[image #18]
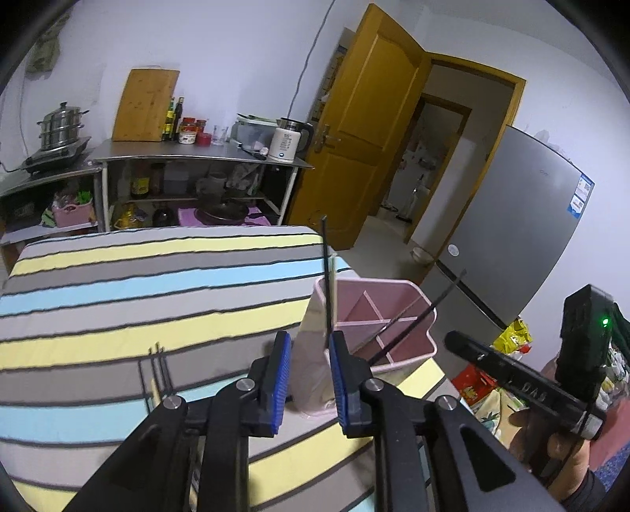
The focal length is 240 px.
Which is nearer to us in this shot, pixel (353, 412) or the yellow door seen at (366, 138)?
pixel (353, 412)
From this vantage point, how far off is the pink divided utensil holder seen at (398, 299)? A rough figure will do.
0.3 metres
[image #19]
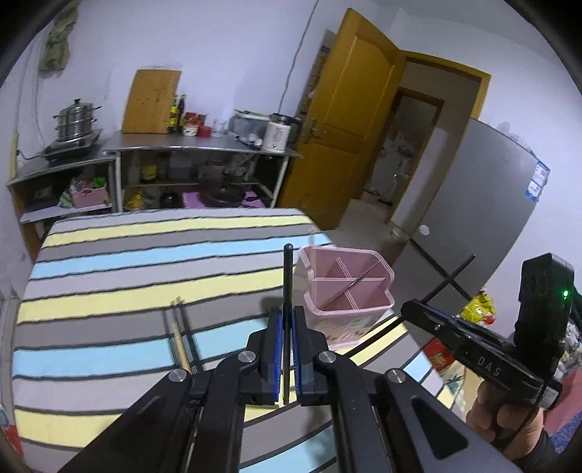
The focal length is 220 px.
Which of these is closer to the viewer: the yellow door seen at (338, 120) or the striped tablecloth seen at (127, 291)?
the striped tablecloth
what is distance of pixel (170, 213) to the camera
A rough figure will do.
0.5 metres
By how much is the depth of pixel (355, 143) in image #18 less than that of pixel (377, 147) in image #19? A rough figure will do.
1.5 metres
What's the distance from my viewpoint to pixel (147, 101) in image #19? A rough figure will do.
0.9 metres
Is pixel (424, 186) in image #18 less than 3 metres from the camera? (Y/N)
N
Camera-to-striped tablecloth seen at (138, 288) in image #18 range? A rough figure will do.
0.3 metres
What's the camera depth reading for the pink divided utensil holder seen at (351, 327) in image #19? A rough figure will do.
0.3 metres
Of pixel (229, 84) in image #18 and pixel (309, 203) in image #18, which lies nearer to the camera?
pixel (229, 84) in image #18
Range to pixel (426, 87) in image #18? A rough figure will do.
2.2 metres
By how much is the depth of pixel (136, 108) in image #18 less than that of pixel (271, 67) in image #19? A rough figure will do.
0.4 metres
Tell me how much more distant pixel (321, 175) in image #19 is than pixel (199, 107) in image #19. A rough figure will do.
0.5 metres
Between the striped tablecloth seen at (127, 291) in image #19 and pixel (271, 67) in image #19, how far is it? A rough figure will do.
1.7 metres
